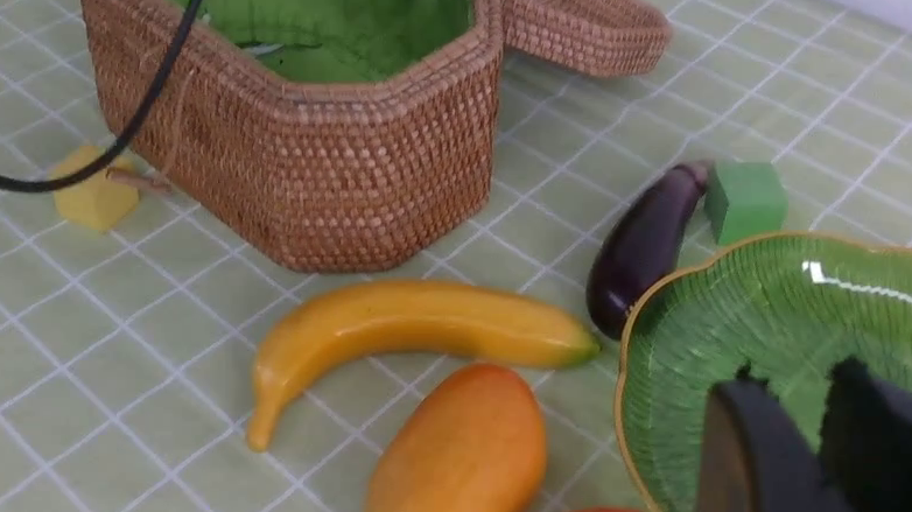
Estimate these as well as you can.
**Question:** To push the purple eggplant away from the mango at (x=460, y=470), which side of the purple eggplant does my hand go on, left or right, from the camera's view?
**Answer:** left

**Question:** Reading this photo right to left, which comes first, the purple eggplant or the mango?
**Answer:** the purple eggplant

**Question:** If the plate at (x=802, y=297) were nudged toward the picture's centre line, which way would it travel, right or left?
**Answer:** left

